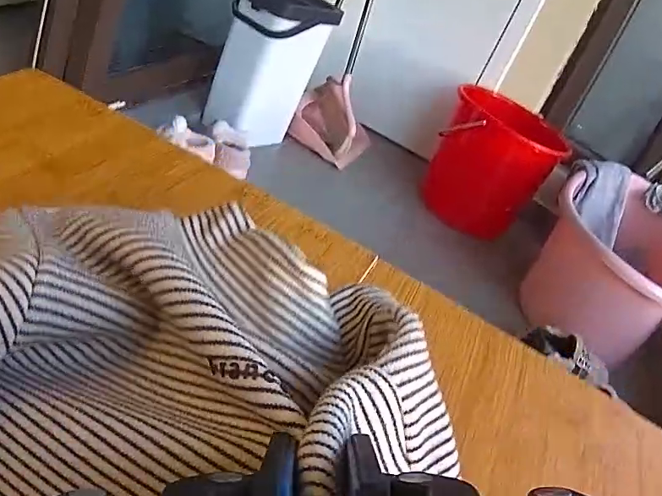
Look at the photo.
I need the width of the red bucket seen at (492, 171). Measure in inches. Around 11.5 in across.
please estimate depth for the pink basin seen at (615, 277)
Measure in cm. Roughly 122.0 cm.
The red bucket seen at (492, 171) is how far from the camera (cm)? Around 153.0 cm.
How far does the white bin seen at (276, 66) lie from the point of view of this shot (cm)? I'd estimate 139.9 cm.
